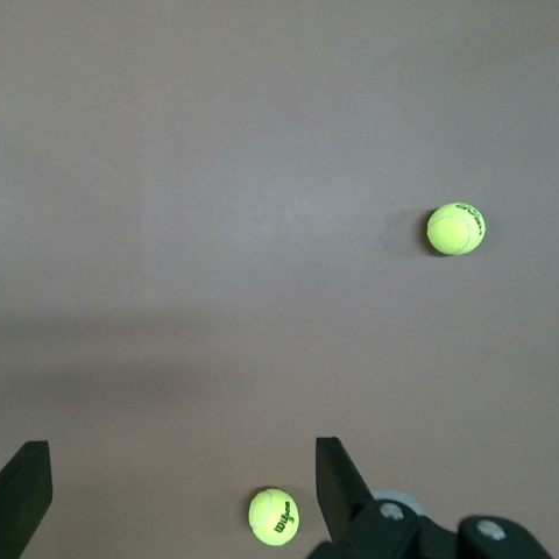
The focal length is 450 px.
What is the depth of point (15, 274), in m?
0.630
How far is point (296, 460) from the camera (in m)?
0.641
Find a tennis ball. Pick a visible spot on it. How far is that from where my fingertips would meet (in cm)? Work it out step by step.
Where the fingertips would meet: pixel (183, 445), depth ≈ 16.4 cm
Tennis ball: pixel (274, 512), depth ≈ 59.3 cm
Forward = object depth - fingertip depth = 59.3 - 16.4 = 42.9 cm
Right of the fingertips ≈ 9.1 cm
Down from the fingertips ≈ 24.7 cm
Total distance = √(forward² + right² + down²) = √(42.9² + 9.1² + 24.7²) = 50.3 cm
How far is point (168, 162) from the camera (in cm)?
61.3
